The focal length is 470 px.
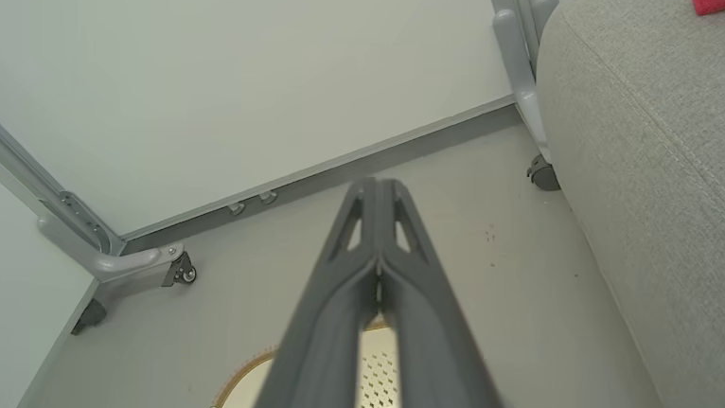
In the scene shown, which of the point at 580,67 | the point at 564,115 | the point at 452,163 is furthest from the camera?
the point at 452,163

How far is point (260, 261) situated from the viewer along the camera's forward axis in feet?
3.038

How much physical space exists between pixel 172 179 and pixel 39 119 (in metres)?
0.274

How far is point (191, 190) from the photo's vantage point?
99.5 cm

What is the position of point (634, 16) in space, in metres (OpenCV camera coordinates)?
(0.226, -0.155, 0.368)

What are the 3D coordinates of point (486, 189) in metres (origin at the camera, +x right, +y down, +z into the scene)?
(0.211, -0.025, 0.796)

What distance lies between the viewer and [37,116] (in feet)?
2.878

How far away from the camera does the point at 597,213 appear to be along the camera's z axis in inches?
15.76

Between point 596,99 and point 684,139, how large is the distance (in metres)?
0.101

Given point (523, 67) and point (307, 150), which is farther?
point (307, 150)

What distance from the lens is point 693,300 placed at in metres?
0.262

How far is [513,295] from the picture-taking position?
63.8 cm

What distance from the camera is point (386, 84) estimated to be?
0.824m

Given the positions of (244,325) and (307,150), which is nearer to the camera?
(244,325)

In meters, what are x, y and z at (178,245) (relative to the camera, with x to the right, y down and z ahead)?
(-0.372, 0.083, 0.949)

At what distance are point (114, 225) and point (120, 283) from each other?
132mm

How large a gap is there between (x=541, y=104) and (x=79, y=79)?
2.606 ft

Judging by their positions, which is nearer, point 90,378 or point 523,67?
point 523,67

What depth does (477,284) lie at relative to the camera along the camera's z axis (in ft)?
2.214

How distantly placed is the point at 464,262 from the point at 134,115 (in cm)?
66.3

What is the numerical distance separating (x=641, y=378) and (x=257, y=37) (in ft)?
2.350

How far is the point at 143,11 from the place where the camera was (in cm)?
74.3

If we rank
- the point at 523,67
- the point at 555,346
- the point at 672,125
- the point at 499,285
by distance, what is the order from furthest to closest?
the point at 523,67, the point at 499,285, the point at 555,346, the point at 672,125
